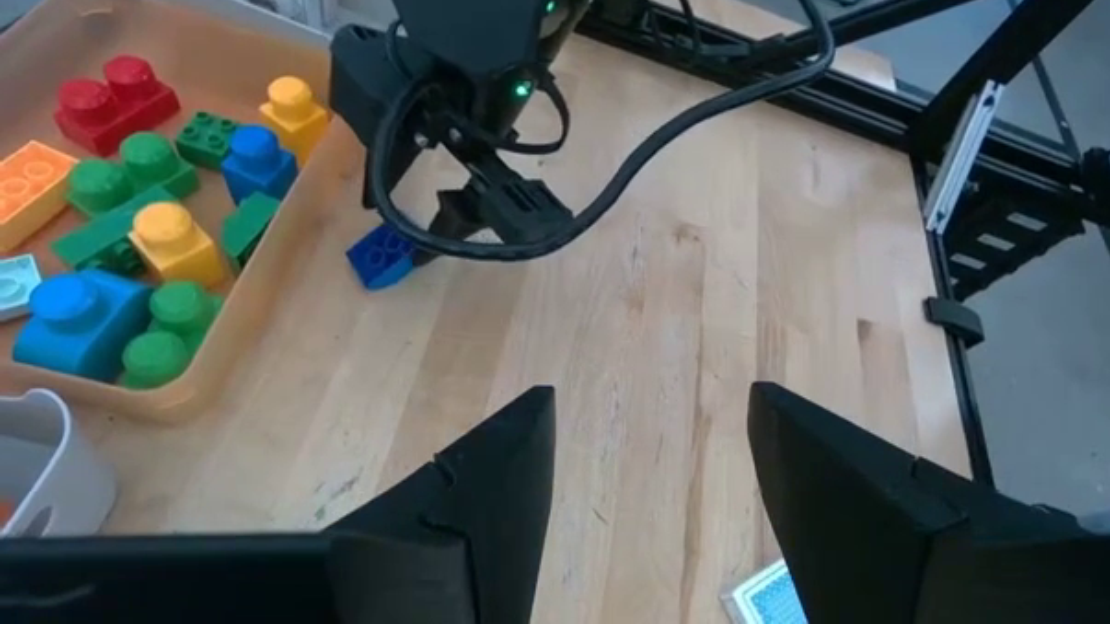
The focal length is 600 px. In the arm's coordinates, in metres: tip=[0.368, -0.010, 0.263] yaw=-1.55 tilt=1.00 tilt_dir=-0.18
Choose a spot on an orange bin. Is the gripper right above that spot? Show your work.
Orange bin: at (234, 312)
Where the gripper would land: (468, 610)
Error right in the image ≈ -0.144 m
Error up in the image ≈ 0.129 m
Image right, in the arm's axes = (cos(yaw), sin(yaw)) = (cos(-1.55), sin(-1.55)) = (0.021, -1.000)
Image up, in the arm's axes = (-sin(yaw), cos(yaw)) = (1.000, 0.021)
Move = error right × image right + error up × image up = -0.144 × (0.021, -1.000) + 0.129 × (1.000, 0.021) = (0.126, 0.147) m
New position = tip + move = (0.368, -0.010) + (0.126, 0.147) = (0.494, 0.137) m
Distance to move = √(0.126² + 0.147²) = 0.194 m
Lined up (within 0.02 m)? 0.194 ≥ 0.02, so no
